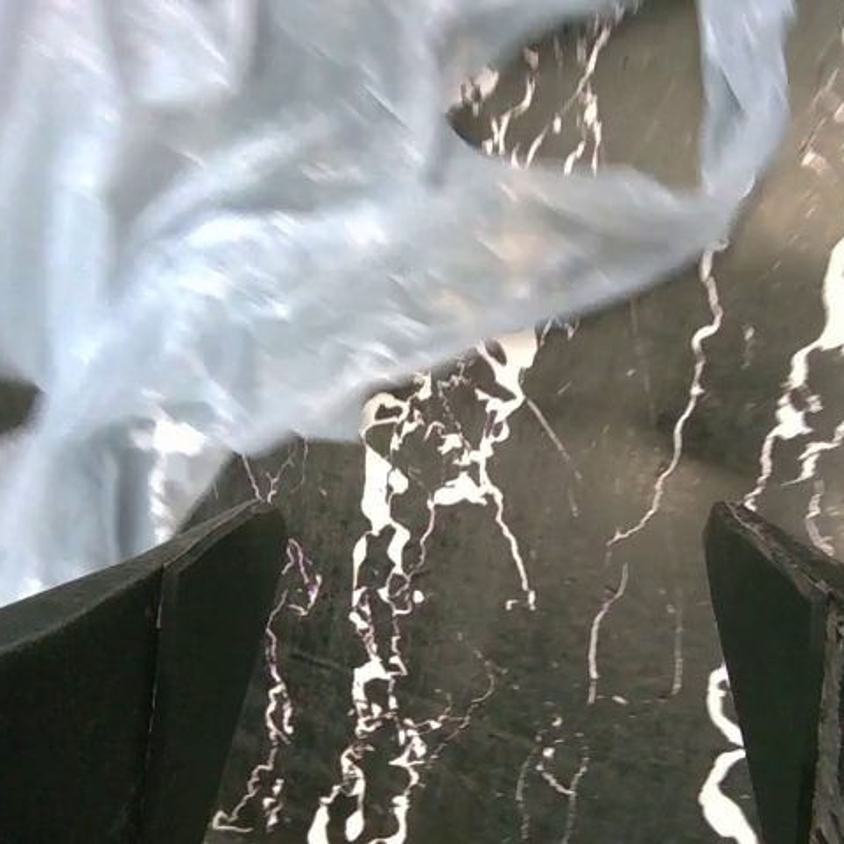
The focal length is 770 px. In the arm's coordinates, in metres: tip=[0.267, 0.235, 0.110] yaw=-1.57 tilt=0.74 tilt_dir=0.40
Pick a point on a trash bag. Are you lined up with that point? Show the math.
Trash bag: pixel (162, 211)
Where the gripper would land if it went straight down: (604, 424)
Offset right in the image ≈ -0.159 m
Offset up in the image ≈ 0.069 m
Image right, in the arm's axes = (cos(yaw), sin(yaw)) = (cos(-1.57), sin(-1.57)) = (0.001, -1.000)
Image up, in the arm's axes = (-sin(yaw), cos(yaw)) = (1.000, 0.001)
Move = offset right × image right + offset up × image up = -0.159 × (0.001, -1.000) + 0.069 × (1.000, 0.001) = (0.069, 0.159) m
Goal = tip + move = (0.267, 0.235) + (0.069, 0.159) = (0.336, 0.394) m
Length of the move = √(0.069² + 0.159²) = 0.173 m
Lined up (within 0.02 m)? 0.173 ≥ 0.02, so no
